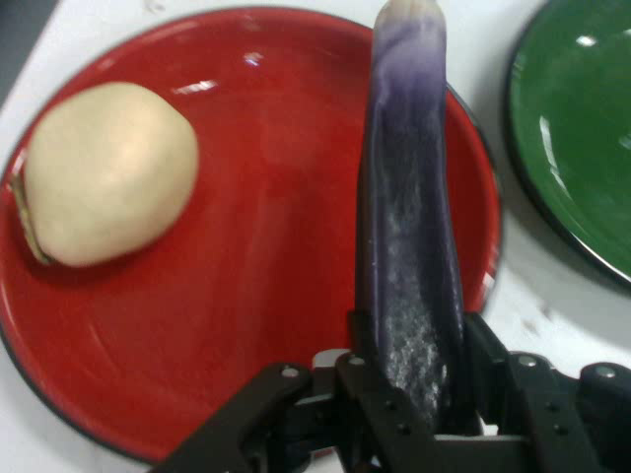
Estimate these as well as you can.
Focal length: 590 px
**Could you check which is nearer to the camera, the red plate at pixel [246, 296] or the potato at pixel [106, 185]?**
the potato

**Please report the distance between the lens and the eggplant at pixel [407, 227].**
19 cm

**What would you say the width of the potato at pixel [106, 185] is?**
9 cm

